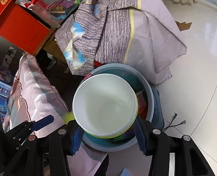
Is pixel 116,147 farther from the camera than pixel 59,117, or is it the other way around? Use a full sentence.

Of pixel 116,147 and pixel 59,117, the one with the larger depth is pixel 59,117.

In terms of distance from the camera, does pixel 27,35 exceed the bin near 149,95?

yes

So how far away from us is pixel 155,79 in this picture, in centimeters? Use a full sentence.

In this image, the depth of pixel 155,79 is roughly 54.2 cm.

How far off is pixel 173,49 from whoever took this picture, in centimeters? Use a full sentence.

Pixel 173,49 has a depth from the camera of 42.1 cm.

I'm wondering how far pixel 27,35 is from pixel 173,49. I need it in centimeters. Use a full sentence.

From pixel 173,49 to pixel 27,35 it is 81.4 cm.

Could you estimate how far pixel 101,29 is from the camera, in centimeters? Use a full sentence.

Pixel 101,29 lies at roughly 27.7 cm from the camera.

